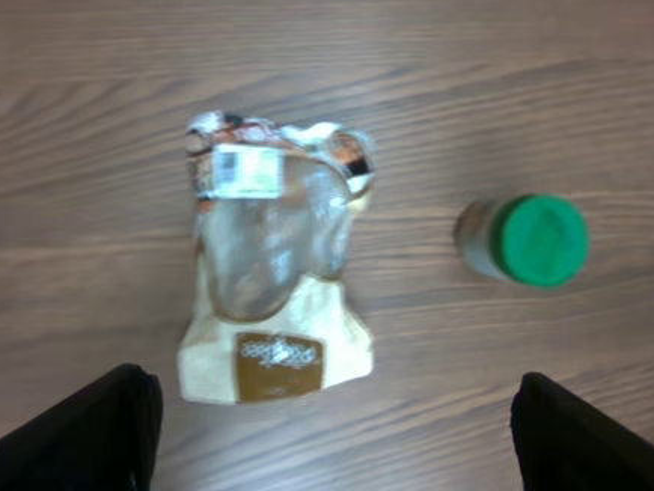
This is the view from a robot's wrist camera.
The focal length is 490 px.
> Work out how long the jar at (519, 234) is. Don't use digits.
one hundred three millimetres
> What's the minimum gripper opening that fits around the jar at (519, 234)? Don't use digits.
sixty-one millimetres
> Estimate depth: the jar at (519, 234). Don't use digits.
three hundred forty-four millimetres
